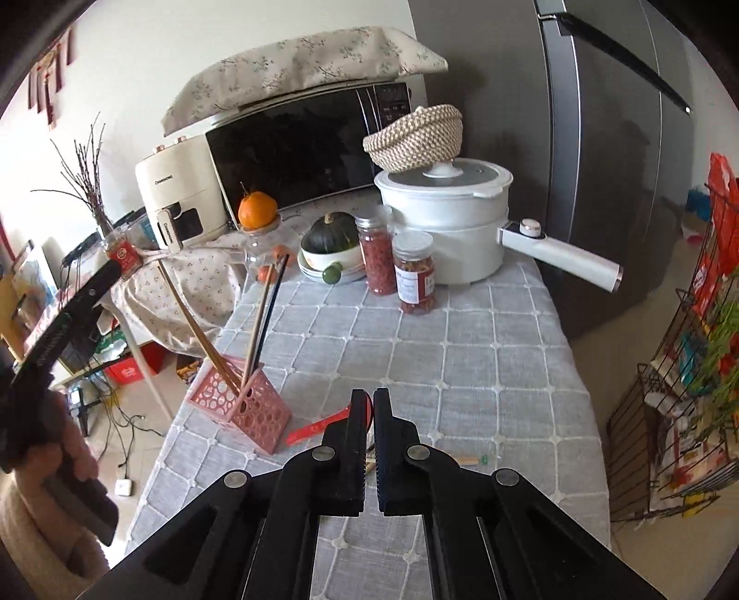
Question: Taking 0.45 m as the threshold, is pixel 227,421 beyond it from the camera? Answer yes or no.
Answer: no

